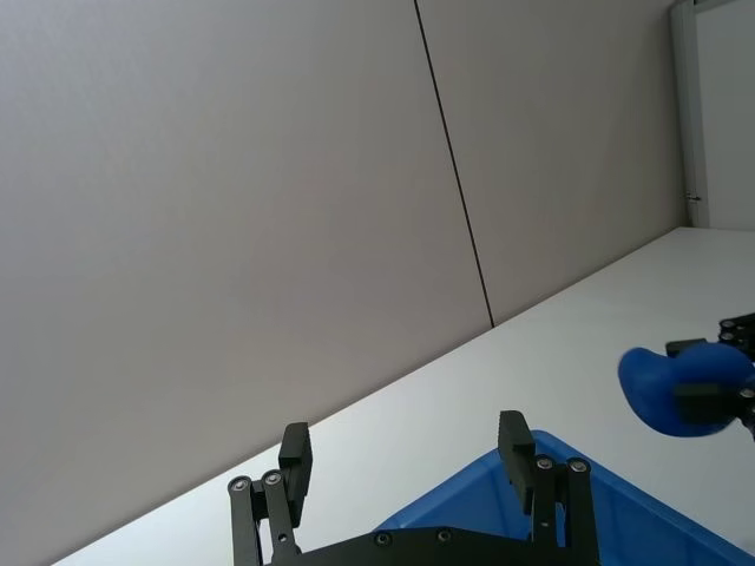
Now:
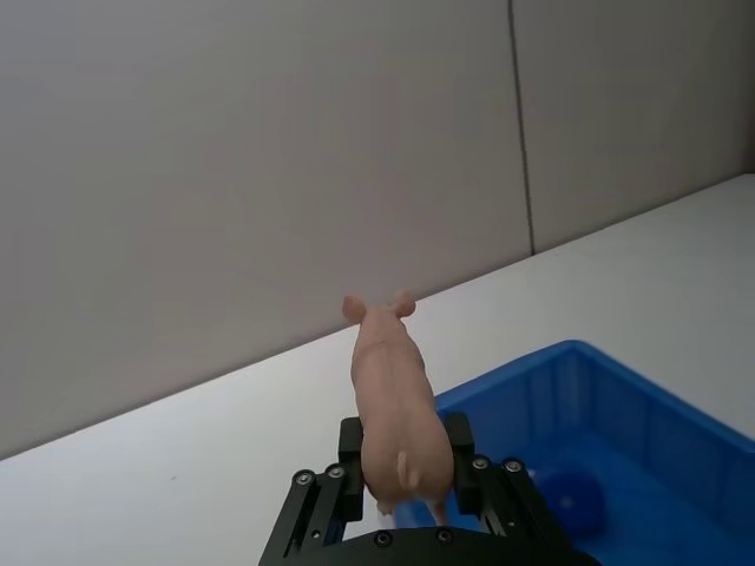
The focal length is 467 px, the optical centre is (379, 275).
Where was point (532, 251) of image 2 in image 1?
[492, 323]
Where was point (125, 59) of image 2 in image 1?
[72, 190]
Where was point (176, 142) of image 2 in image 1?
[126, 262]
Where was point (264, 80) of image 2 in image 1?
[212, 195]
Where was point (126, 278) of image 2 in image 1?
[80, 404]
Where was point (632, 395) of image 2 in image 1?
[593, 488]
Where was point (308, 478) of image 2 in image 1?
on the gripper
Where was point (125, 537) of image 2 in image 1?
out of view
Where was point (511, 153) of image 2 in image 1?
[458, 235]
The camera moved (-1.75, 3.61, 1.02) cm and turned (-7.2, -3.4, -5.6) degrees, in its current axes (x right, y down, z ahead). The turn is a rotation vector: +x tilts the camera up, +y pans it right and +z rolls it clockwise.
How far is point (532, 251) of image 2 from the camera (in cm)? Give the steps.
Same point in image 1: (492, 323)
Lens distortion: small
Without the rotation = (492, 323) rotated by (7.2, 3.4, 5.6) degrees = (519, 277)
Parallax in y = 277 - 251 = 26 px
Pixels from centre = 277 - 275 = 2 px
Depth = (focal length * move down - pixels from centre * move ahead) / parallax = (467 * 3.61 - 2 * 1.02) / 26 = (1685.87 - 2.04) / 26 = 1683.83 / 26 = 64.8 cm
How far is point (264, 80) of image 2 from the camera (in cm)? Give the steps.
Same point in image 1: (212, 195)
Lens distortion: small
Without the rotation = (212, 195) rotated by (7.2, 3.4, 5.6) degrees = (249, 120)
Parallax in y = 120 - 80 = 40 px
Pixels from centre = 120 - 275 = -155 px
Depth = (focal length * move down - pixels from centre * move ahead) / parallax = (467 * 3.61 - (-155) * 1.02) / 40 = (1685.87 - (-158.1)) / 40 = 1843.97 / 40 = 46.1 cm
